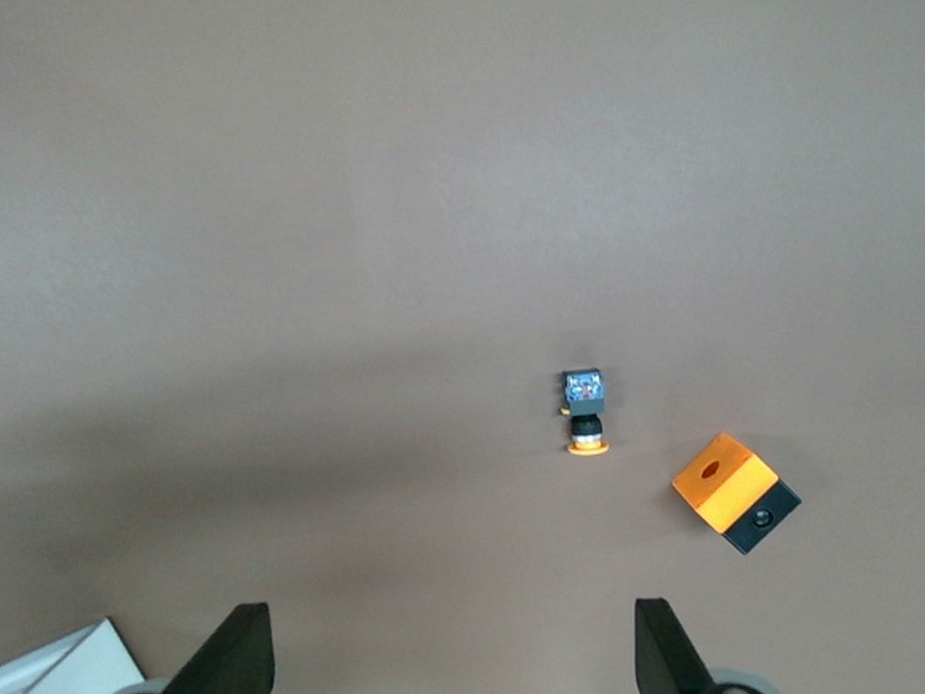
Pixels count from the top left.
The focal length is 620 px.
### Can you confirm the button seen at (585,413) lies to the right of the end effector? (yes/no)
yes

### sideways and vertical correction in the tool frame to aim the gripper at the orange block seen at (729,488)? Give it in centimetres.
21.7 centimetres to the right / 7.1 centimetres down

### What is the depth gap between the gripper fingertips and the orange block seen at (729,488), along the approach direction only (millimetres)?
361 millimetres

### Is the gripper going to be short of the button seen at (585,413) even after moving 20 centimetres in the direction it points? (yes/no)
yes

